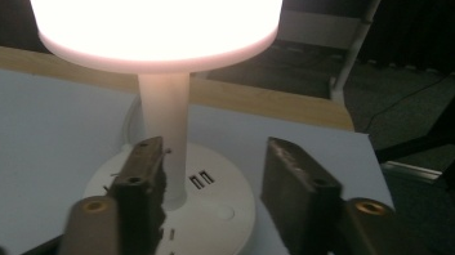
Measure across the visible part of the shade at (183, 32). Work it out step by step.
Actual size ≈ 8.0 cm
Endpoints: (40, 32), (275, 32)
Size in the image = 275 − 40 = 235 px
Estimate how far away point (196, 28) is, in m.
0.083
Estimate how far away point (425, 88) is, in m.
1.658
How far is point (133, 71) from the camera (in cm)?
8.9
